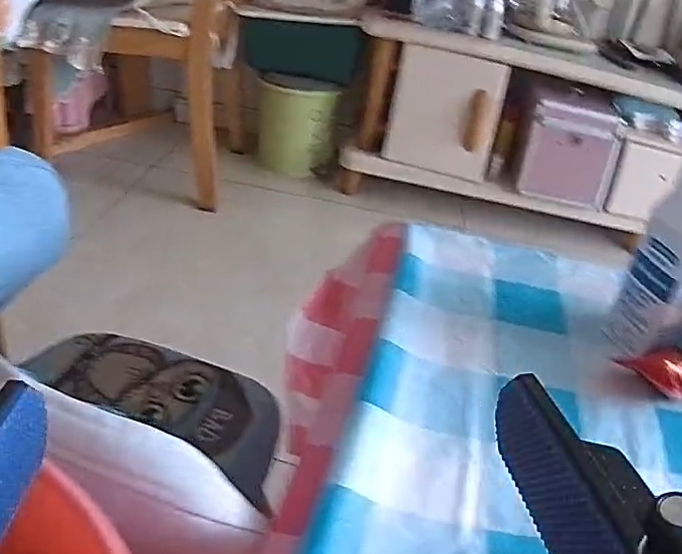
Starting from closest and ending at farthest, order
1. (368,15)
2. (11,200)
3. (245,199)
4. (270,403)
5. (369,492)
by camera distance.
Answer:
(369,492)
(11,200)
(270,403)
(368,15)
(245,199)

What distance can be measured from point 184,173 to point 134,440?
1346 mm

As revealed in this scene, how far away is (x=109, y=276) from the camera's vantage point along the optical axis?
1151 millimetres

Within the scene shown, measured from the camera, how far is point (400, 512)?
271mm

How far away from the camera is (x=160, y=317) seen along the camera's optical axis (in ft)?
3.566

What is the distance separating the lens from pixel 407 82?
53.03 inches

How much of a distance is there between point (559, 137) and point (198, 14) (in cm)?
82.5

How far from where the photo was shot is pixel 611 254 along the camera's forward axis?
1445mm

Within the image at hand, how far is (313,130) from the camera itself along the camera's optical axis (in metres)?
1.507

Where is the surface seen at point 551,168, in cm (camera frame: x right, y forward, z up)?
(48.6, 134.2, 23.9)

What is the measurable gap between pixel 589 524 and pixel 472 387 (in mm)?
276

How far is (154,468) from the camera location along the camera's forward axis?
0.258 meters

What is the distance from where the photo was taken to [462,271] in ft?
1.501

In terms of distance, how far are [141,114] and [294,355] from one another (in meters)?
1.369

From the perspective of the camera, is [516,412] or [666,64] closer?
[516,412]

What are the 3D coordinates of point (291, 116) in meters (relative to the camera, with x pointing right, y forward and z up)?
(-0.118, 1.482, 0.392)

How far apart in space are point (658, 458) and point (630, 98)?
1.292m

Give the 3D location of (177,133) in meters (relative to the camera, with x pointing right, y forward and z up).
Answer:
(-0.472, 1.716, 0.413)

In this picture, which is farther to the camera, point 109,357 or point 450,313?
point 109,357

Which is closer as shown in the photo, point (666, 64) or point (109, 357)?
point (109, 357)

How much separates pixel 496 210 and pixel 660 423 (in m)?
1.270

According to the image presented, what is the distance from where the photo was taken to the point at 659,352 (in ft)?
1.264

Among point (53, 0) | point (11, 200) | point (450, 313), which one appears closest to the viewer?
point (450, 313)
